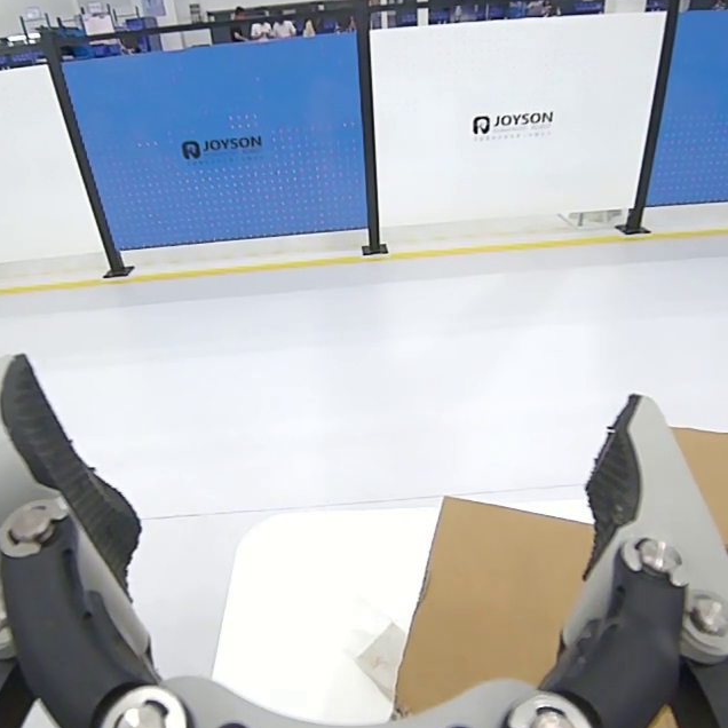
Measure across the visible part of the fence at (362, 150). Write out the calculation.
Physical size ≈ 112.3 cm
Edges: (352, 5), (370, 253)
Size in pixels = √((370 − 352)² + (253 − 5)²) = 249 px
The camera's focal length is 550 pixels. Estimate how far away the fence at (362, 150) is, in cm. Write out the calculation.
Depth = focal length × physical size / size in pixels = 550 × 112.3 / 249 = 248.1 cm
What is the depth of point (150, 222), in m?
2.80
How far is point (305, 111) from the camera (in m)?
2.58
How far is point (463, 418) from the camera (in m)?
1.68
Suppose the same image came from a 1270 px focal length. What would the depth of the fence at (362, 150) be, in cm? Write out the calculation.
Depth = focal length × physical size / size in pixels = 1270 × 112.3 / 249 = 572.8 cm
